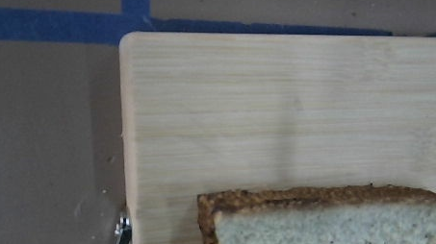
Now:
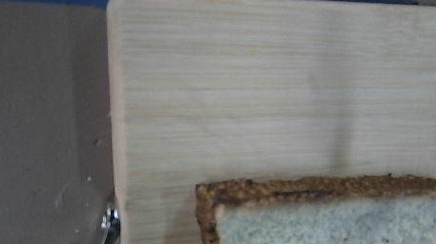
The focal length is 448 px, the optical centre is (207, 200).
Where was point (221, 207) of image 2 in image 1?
[219, 214]
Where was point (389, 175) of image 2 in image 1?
[370, 185]
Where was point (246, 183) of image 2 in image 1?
[242, 192]
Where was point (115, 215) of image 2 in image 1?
[127, 223]
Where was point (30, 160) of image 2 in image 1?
[53, 176]
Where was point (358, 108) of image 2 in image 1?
[339, 126]
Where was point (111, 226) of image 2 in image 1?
[123, 232]
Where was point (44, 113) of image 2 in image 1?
[66, 135]
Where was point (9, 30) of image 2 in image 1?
[36, 65]
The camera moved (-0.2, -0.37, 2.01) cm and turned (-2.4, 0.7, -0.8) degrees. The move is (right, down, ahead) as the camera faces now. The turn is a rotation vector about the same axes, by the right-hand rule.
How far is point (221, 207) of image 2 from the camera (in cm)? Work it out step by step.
In image 1: (219, 214)
Lens distortion: small
Corrected for the turn = (219, 214) rotated by (2.4, -0.7, 0.8) degrees = (213, 195)
Disparity in y = 195 - 207 = -12 px
Pixels from centre = 195 - 200 = -5 px
Depth = (focal length * move down - pixels from centre * move ahead) / disparity = (448 * (-0.37) - (-5) * 2.01) / (-12) = (-165.76 - (-10.05)) / (-12) = -155.71 / (-12) = 13.0 cm
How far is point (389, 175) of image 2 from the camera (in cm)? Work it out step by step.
In image 1: (370, 185)
Lens distortion: small
Corrected for the turn = (370, 185) rotated by (2.4, -0.7, 0.8) degrees = (364, 169)
Disparity in x = 364 - 389 = -25 px
Pixels from centre = 364 - 207 = 157 px
Depth = (focal length * move right - pixels from centre * move ahead) / disparity = (448 * (-0.2) - 157 * 2.01) / (-25) = (-89.6 - 315.57) / (-25) = -405.17 / (-25) = 16.2 cm
